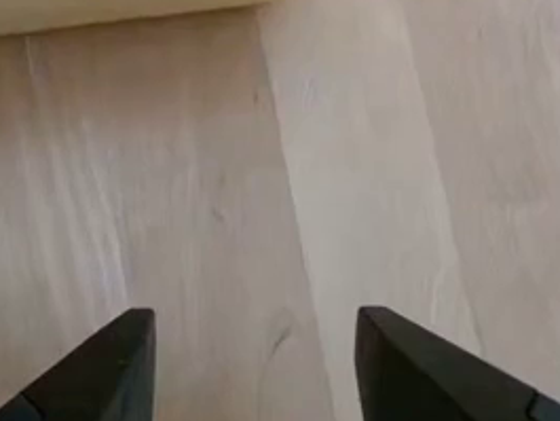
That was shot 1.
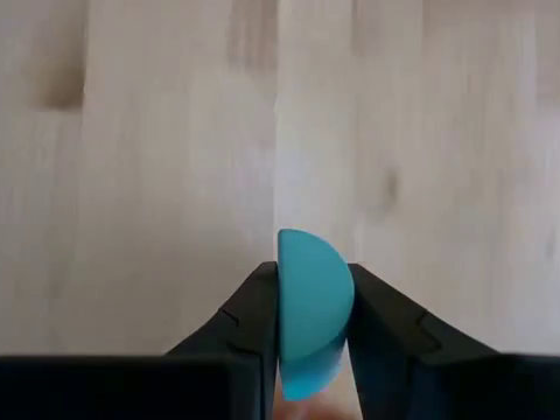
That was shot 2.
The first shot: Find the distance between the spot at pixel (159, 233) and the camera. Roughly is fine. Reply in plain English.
The spot at pixel (159, 233) is at a depth of 168 millimeters.
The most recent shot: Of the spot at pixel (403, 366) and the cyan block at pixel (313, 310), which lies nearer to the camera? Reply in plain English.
Of the two, the spot at pixel (403, 366) and the cyan block at pixel (313, 310), the one nearest the camera is the spot at pixel (403, 366).
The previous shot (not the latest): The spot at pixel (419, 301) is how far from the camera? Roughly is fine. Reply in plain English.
Seen from the camera, the spot at pixel (419, 301) lies at a depth of 192 millimeters.
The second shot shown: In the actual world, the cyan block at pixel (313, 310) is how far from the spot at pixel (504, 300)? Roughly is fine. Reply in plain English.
Taking depth into account, the cyan block at pixel (313, 310) and the spot at pixel (504, 300) are 212 millimeters apart.
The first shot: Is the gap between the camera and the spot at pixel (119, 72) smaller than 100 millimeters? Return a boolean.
false
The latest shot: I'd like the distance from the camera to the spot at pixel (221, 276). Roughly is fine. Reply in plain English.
Measured from the camera, the spot at pixel (221, 276) is 188 millimeters away.
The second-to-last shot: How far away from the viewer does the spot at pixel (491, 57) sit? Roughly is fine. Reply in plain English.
The photo places the spot at pixel (491, 57) at a depth of 217 millimeters.
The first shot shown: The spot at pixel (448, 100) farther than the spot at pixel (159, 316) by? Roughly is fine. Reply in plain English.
Measured from the camera, the spot at pixel (448, 100) sits behind the spot at pixel (159, 316) by 44 millimeters.
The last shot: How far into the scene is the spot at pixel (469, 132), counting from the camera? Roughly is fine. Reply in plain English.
The z-distance from the camera to the spot at pixel (469, 132) is 241 millimeters.
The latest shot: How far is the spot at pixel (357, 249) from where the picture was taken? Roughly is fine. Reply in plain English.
Looking through the camera, the spot at pixel (357, 249) is about 212 millimeters away.
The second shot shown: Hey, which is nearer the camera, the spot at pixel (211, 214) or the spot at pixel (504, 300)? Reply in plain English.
For the spot at pixel (211, 214) versus the spot at pixel (504, 300), closer to the camera is the spot at pixel (211, 214).
